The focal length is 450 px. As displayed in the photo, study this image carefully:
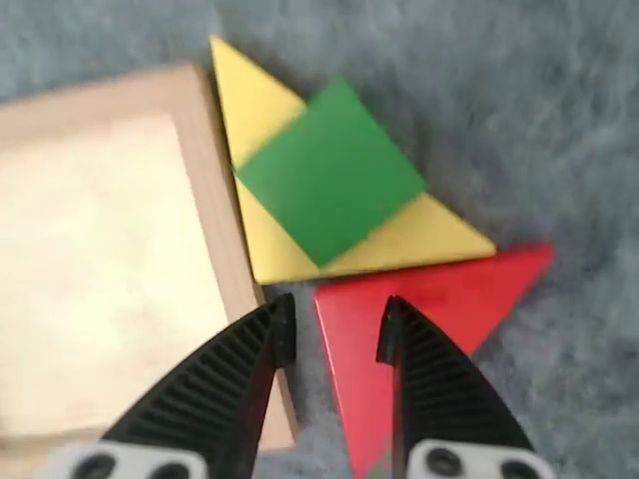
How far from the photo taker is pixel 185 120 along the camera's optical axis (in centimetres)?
12.4

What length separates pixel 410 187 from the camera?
0.380 feet

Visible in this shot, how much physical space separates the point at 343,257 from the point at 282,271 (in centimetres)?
1.9

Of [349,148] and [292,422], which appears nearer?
[349,148]

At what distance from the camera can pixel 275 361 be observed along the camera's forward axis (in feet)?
0.368

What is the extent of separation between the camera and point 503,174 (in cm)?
12.7

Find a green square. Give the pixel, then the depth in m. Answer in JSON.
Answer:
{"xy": [331, 184], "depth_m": 0.116}

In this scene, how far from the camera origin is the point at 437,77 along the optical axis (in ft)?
0.403

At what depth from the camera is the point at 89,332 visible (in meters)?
0.148

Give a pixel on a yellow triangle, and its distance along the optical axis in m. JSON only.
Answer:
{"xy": [262, 105], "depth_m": 0.120}

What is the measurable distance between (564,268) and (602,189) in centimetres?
2.5

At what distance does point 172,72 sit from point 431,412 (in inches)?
4.09

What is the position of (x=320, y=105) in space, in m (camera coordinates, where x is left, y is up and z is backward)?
(0.002, 0.033, -0.111)

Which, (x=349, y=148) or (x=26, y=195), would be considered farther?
(x=26, y=195)

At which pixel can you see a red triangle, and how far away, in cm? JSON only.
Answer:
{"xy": [449, 284], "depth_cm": 13.0}

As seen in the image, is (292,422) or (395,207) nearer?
(395,207)

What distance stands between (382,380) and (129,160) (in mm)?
101

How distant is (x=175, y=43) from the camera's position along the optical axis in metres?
0.127

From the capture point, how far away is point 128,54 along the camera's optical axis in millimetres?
128

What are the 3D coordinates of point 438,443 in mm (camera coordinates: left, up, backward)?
(-19, -35, -77)
